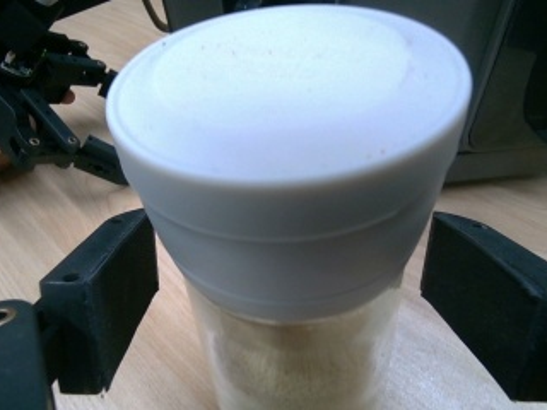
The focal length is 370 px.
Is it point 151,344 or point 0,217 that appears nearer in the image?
point 151,344

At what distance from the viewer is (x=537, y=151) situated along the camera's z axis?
206 millimetres

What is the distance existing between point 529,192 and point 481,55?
115 mm

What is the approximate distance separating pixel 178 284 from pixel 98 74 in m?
0.175

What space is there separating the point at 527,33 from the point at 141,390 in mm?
205

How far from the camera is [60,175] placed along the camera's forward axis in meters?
0.254

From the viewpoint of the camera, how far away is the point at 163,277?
190 mm

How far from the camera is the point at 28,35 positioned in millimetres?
184

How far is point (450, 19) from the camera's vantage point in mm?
141

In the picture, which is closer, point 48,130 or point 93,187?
point 48,130

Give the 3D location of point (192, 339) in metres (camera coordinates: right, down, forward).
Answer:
(-0.037, 0.061, 0.168)

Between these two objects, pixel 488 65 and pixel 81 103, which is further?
pixel 81 103

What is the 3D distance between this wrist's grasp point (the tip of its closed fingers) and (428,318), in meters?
0.100

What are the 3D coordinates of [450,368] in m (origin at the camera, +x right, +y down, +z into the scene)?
(0.073, 0.067, 0.156)

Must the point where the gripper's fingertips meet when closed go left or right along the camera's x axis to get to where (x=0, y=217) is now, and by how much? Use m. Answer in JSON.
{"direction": "left", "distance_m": 0.178}

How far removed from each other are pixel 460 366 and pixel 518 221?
0.098 metres

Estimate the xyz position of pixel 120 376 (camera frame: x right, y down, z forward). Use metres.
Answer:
(-0.066, 0.074, 0.157)

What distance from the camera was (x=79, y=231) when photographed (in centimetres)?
21.7

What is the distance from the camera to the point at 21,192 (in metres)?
0.245

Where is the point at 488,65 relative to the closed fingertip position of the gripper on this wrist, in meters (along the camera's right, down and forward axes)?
(0.081, -0.061, 0.037)

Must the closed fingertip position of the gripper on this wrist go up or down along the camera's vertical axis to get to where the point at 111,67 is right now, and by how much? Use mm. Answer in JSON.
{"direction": "up", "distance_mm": 154}

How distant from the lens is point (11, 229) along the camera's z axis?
0.221 m

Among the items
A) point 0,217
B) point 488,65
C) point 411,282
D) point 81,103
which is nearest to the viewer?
point 488,65

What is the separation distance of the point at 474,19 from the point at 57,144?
0.665 feet

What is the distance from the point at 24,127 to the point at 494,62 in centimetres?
21.6

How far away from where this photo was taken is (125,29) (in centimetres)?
46.1

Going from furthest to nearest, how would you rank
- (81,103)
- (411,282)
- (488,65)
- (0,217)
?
(81,103) > (0,217) > (411,282) > (488,65)
